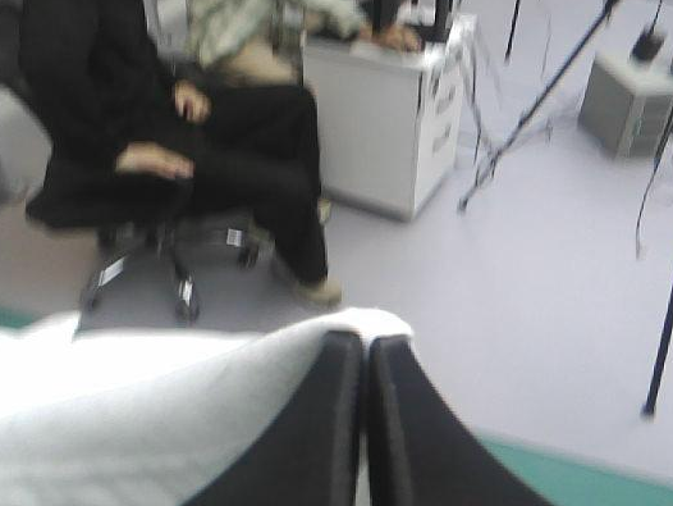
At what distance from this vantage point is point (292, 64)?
5.880 ft

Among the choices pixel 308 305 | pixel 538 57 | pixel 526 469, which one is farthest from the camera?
pixel 538 57

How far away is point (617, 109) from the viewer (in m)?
2.24

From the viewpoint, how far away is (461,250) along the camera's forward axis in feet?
6.40

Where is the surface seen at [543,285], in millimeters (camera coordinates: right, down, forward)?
(597, 92, 1822)

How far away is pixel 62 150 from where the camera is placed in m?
1.32

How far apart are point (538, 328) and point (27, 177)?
1.78m

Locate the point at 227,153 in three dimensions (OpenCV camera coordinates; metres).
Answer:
(-0.257, -0.235, 1.483)

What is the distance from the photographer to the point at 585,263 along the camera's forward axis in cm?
189.4

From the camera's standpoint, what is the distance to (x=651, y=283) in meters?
1.82

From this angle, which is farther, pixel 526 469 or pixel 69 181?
pixel 69 181

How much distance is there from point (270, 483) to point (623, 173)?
2.47m

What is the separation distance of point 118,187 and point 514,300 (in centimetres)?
108.2

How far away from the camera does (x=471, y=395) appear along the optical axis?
1536 mm

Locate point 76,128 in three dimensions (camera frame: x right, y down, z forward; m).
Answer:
(-0.509, -0.244, 1.252)

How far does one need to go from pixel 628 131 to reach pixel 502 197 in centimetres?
52.9

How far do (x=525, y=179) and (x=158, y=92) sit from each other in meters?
1.37

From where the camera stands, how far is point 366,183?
6.400 ft

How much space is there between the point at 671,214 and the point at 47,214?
186.9cm

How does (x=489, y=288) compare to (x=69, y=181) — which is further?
(x=489, y=288)

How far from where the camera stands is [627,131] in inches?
87.09

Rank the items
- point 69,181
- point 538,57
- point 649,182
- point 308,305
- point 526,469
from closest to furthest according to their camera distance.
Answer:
point 526,469 < point 69,181 < point 308,305 < point 649,182 < point 538,57
